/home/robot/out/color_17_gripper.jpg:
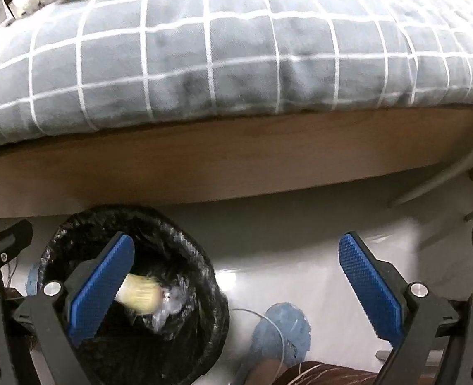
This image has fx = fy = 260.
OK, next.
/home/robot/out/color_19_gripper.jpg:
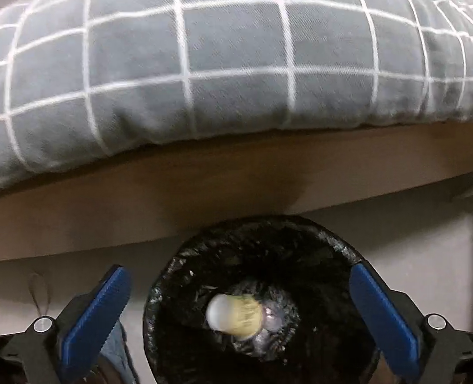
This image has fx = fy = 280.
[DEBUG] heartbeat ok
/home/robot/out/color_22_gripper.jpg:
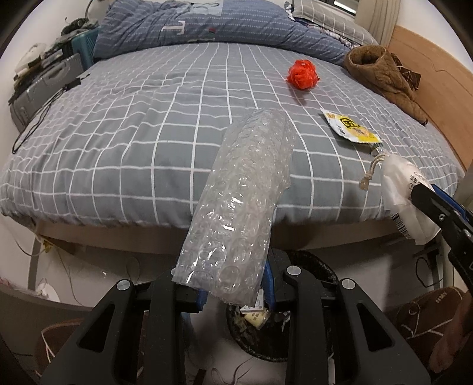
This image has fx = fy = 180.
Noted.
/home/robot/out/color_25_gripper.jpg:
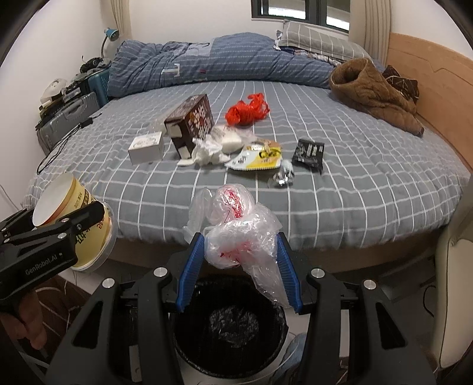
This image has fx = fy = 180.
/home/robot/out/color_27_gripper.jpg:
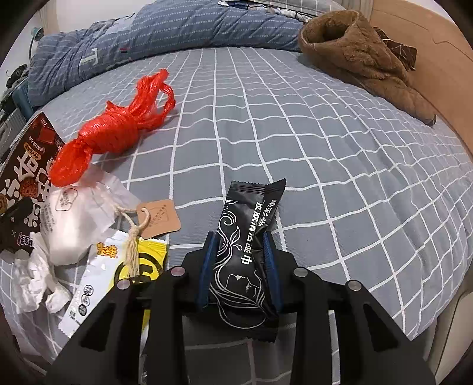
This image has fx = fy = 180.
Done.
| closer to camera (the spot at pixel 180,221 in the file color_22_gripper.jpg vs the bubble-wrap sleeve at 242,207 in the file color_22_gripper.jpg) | the bubble-wrap sleeve at 242,207 in the file color_22_gripper.jpg |
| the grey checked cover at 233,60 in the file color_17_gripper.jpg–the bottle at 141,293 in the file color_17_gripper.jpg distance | 0.413 meters |
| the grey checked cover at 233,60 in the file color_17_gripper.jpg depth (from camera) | 0.156 meters |
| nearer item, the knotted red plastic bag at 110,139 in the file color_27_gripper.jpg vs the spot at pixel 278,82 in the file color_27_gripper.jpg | the knotted red plastic bag at 110,139 in the file color_27_gripper.jpg |
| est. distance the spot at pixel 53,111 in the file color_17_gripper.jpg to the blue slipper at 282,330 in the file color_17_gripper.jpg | 0.536 meters |
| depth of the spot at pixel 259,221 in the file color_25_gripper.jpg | 0.111 meters |
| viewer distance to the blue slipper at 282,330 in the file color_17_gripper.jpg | 0.481 meters |
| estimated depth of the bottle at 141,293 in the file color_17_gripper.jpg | 0.415 meters |
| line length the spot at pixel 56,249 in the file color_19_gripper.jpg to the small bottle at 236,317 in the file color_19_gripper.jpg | 0.276 meters |
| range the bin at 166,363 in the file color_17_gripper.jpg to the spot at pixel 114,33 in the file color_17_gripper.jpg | 0.423 meters |
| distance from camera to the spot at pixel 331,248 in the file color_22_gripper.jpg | 0.685 meters |
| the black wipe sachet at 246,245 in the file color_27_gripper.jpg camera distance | 0.117 meters |
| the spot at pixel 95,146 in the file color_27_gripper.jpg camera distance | 0.135 meters |
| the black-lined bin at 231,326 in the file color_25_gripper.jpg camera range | 0.497 meters |
